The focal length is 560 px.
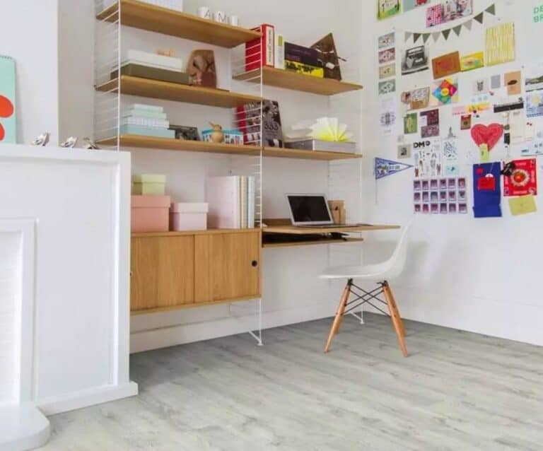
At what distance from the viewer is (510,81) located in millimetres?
3480

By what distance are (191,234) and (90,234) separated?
27.3 inches

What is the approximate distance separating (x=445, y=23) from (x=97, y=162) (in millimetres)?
2673

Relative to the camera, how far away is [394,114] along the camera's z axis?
4.15 metres

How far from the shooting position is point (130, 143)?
3061mm

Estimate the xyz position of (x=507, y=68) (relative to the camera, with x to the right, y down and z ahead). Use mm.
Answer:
(1479, -986, 3496)

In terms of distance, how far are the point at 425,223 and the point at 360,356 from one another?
131cm

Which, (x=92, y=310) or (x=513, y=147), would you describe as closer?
(x=92, y=310)

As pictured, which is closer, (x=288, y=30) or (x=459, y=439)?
(x=459, y=439)

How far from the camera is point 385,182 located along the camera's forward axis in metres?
4.25

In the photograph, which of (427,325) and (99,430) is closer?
(99,430)

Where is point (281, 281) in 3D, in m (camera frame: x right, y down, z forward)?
(0.07, 0.40, 3.97)

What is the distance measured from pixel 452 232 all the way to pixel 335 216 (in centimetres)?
81

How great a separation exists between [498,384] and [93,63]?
8.72 ft

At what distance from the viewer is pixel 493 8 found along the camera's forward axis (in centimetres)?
356

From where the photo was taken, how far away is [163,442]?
1.96 m

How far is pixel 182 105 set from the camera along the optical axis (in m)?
3.41

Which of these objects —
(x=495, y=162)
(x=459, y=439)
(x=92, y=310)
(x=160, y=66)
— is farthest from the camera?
(x=495, y=162)

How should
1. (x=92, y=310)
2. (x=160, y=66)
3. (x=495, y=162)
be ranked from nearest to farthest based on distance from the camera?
1. (x=92, y=310)
2. (x=160, y=66)
3. (x=495, y=162)

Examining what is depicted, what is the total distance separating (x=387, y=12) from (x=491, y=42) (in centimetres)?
94

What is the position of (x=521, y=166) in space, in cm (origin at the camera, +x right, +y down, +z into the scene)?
(153, -36, 341)

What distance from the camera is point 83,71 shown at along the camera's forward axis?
3.04 metres

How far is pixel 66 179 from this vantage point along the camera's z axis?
2.32 metres
